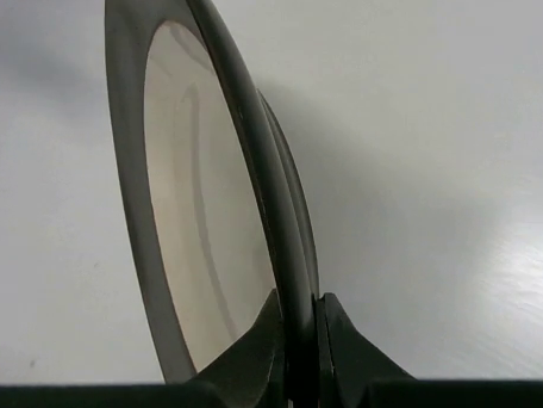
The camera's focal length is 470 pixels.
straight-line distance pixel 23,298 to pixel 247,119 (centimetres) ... 42.9
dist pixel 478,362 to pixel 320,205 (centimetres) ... 15.6
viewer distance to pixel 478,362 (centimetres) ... 30.1
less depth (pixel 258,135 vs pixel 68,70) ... pixel 258,135
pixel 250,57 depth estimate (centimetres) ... 38.7
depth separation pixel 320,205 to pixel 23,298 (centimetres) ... 10.8
